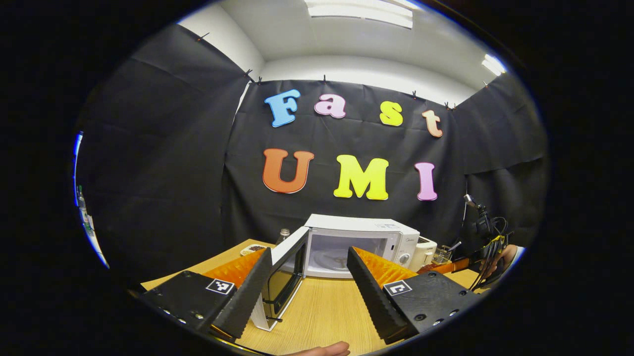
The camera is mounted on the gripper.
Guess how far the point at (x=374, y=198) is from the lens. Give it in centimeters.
88.5
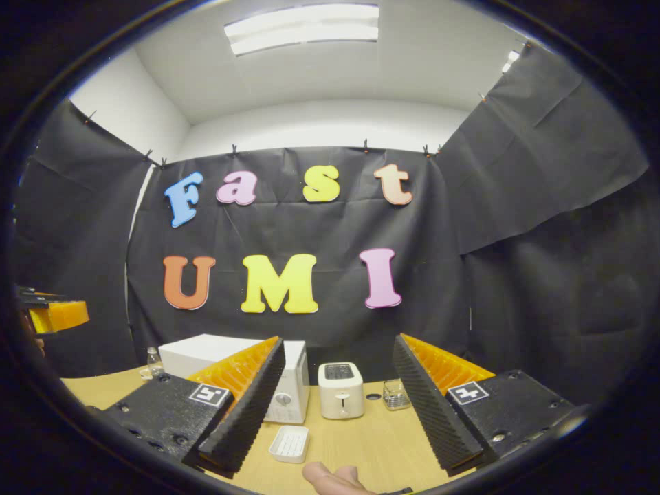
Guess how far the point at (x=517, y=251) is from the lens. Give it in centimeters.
59.7
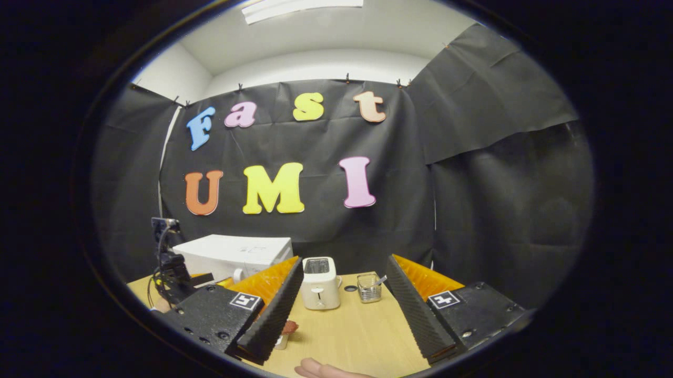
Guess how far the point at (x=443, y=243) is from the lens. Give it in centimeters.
73.9
